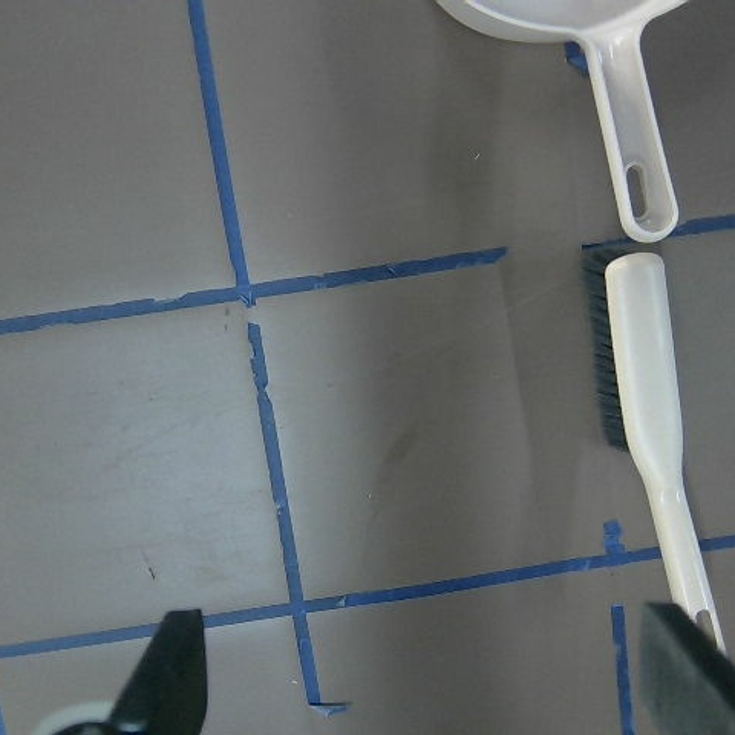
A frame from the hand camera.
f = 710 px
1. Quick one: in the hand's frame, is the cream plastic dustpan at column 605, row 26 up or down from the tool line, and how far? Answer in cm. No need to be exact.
Up: 25 centimeters
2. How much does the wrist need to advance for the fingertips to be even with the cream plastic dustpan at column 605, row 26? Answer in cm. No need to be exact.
34 centimeters
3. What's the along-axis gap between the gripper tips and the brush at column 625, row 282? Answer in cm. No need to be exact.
31 centimeters
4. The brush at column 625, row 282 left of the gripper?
No
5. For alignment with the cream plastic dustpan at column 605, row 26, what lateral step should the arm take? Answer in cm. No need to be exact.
Right: 15 centimeters
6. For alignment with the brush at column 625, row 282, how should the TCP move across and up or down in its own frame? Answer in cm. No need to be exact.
Right: 15 centimeters; up: 8 centimeters
